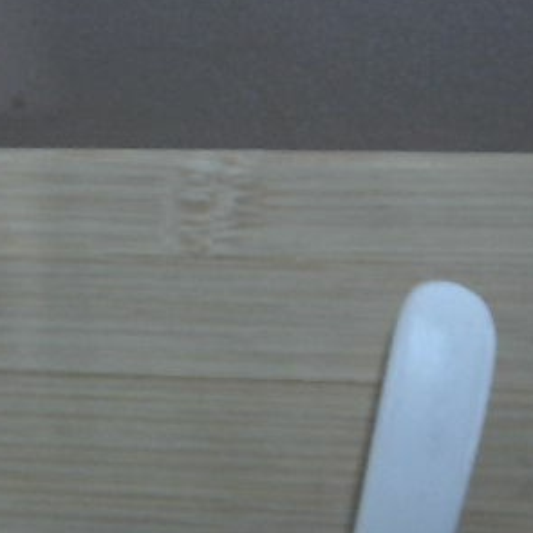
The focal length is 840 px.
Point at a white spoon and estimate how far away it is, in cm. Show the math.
Pixel: (438, 378)
Endpoints: (369, 456), (468, 477)
Size in the image = √((468 − 369)² + (477 − 456)²) = 101 px
Actual size ≈ 1.7 cm
Distance from the camera = focal length × actual size ÷ size in the image = 840 × 1.7 ÷ 101 = 14.1 cm
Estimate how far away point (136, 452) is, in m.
0.150
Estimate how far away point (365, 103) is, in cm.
16.0
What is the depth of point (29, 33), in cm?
16.5
